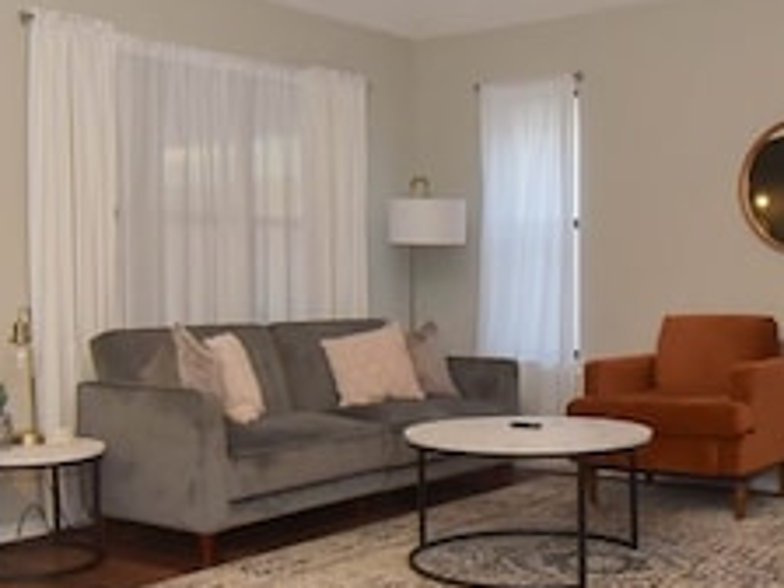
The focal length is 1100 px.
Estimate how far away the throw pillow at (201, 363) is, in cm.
461.3
